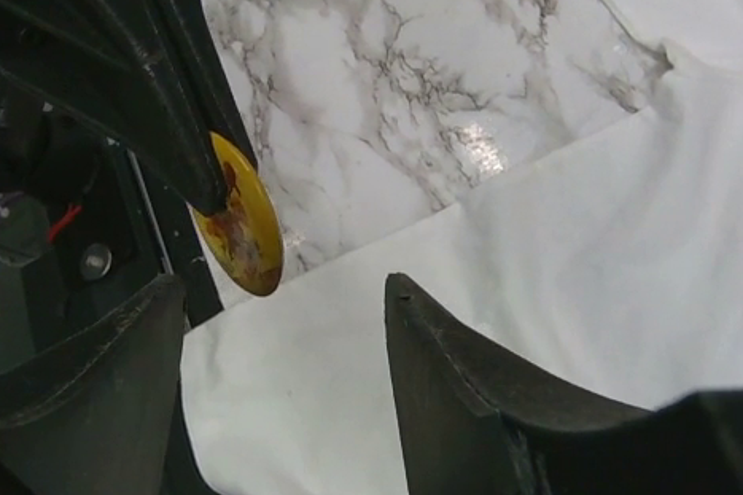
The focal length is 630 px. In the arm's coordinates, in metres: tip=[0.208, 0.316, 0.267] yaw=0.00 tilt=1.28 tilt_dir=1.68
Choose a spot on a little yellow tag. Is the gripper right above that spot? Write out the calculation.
Little yellow tag: pixel (242, 234)
Where the gripper would land: (282, 288)
Error right in the image ≈ -0.007 m
Error up in the image ≈ 0.012 m
Image right, in the arm's axes = (cos(yaw), sin(yaw)) = (cos(0.00), sin(0.00)) = (1.000, 0.000)
Image up, in the arm's axes = (-sin(yaw), cos(yaw)) = (0.000, 1.000)
Move = error right × image right + error up × image up = -0.007 × (1.000, 0.000) + 0.012 × (0.000, 1.000) = (-0.007, 0.012) m
Goal = tip + move = (0.208, 0.316) + (-0.007, 0.012) = (0.201, 0.328) m
Distance to move = √((-0.007)² + 0.012²) = 0.014 m
Lined up (within 0.02 m)? 0.014 < 0.02, so yes
